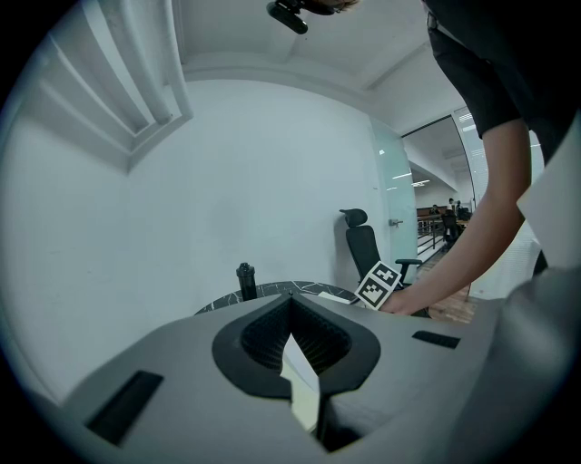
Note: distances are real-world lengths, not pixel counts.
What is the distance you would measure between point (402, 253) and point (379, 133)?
1.910 m

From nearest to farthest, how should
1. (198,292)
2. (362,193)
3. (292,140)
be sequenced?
(198,292) < (292,140) < (362,193)

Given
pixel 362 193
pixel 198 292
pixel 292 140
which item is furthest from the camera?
pixel 362 193

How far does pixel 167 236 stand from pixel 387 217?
2261 millimetres

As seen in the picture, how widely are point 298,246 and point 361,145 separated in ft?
5.084

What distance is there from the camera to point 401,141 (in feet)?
6.378

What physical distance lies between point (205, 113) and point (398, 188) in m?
2.556

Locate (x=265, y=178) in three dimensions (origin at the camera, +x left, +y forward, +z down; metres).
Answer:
(0.200, 1.028, -0.404)

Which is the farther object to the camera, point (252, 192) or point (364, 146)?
point (364, 146)

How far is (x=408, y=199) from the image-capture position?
1866 mm

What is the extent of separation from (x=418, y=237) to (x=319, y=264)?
7.031 ft

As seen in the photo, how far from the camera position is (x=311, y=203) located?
1.166m

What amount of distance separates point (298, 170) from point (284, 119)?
57.7cm

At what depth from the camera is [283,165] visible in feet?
3.571

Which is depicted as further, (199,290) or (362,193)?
(362,193)

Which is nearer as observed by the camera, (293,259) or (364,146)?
(293,259)

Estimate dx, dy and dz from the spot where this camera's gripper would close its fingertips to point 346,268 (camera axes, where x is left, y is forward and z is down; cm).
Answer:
(-53.7, 116.5, 32.7)

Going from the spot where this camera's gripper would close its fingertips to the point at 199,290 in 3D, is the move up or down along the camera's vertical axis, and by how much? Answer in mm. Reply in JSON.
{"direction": "down", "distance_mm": 370}

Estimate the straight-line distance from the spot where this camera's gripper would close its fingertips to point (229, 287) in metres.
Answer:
0.971

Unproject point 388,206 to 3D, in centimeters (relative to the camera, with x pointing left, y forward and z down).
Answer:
(-129.2, 159.5, -32.4)

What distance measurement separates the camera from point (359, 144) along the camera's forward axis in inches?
58.17

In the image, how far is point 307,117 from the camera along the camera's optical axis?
1.215 m

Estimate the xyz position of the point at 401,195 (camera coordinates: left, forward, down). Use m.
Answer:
(-1.728, 1.773, -0.551)

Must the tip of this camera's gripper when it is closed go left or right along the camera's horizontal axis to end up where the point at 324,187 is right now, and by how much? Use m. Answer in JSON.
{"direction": "right", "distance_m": 0.303}

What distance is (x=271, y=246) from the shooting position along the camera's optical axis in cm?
102.0

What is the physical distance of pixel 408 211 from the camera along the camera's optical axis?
1.824 metres

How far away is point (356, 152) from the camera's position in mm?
1433
